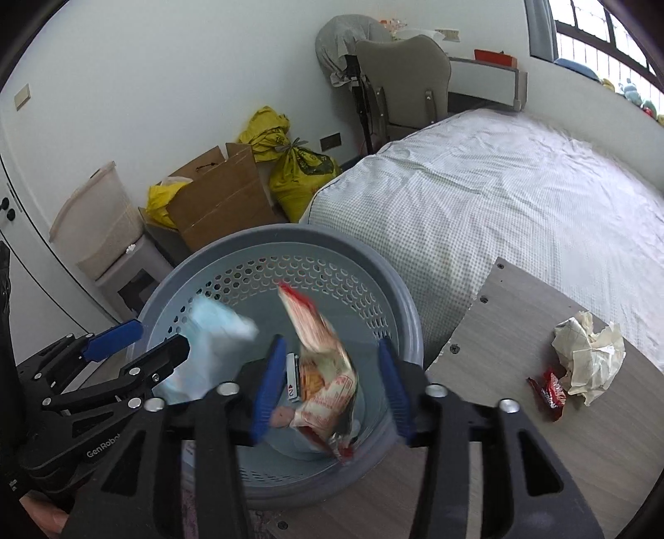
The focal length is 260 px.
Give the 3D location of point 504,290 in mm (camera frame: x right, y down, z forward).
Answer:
(157, 12, 194)

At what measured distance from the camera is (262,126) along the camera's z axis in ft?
3.296

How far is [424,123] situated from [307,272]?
1075 millimetres

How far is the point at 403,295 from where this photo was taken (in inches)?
7.38

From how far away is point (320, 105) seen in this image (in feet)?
4.053

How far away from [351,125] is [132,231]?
4.641 ft

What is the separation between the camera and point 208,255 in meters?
0.255

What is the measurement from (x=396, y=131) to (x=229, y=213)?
906 millimetres

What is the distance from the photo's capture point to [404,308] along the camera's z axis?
0.180 metres

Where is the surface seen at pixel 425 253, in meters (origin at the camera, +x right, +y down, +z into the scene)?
(0.142, -0.035, 0.368)

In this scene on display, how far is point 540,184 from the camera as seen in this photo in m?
0.437

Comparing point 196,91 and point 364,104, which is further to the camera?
point 364,104

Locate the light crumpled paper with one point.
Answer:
[589,357]

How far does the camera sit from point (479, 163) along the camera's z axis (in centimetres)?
52.2

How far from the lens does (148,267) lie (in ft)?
2.370

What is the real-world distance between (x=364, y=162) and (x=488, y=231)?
366mm

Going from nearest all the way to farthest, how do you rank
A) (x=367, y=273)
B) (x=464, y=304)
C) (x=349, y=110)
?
(x=367, y=273), (x=464, y=304), (x=349, y=110)

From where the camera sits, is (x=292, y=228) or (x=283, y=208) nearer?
(x=292, y=228)
